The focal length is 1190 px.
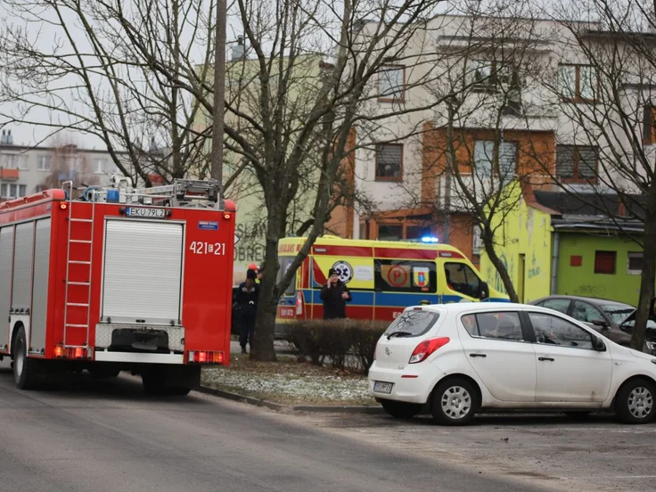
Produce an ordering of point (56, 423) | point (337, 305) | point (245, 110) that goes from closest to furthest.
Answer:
1. point (56, 423)
2. point (337, 305)
3. point (245, 110)

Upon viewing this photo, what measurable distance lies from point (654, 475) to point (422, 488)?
2811 mm

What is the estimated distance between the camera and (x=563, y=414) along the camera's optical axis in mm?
17499

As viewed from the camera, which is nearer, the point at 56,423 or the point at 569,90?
the point at 56,423

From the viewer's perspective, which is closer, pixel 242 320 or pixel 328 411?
pixel 328 411

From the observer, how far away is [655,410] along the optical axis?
16.5 meters

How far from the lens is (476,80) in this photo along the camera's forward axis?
20.9 m

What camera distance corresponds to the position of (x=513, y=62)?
67.8 ft

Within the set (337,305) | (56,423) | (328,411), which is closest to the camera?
(56,423)

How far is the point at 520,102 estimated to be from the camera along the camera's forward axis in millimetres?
25298

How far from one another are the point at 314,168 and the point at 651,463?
22.5m

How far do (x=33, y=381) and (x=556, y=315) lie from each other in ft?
25.2

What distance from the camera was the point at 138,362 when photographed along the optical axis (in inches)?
665

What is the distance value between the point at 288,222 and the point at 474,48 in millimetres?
31671

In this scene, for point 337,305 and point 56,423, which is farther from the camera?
point 337,305

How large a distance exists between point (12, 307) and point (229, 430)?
20.0 ft

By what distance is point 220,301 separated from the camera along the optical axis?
17.4 metres

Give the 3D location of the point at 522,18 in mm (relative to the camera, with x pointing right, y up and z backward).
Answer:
(3866, 4525, -23675)

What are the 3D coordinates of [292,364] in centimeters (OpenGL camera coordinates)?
(-67, -225, -2274)

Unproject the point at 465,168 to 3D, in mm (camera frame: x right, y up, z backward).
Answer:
(4774, 2678, -41400)

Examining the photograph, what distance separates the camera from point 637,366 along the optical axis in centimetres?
1631

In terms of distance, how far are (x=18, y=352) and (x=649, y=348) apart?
1322cm

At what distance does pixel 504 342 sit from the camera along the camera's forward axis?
612 inches
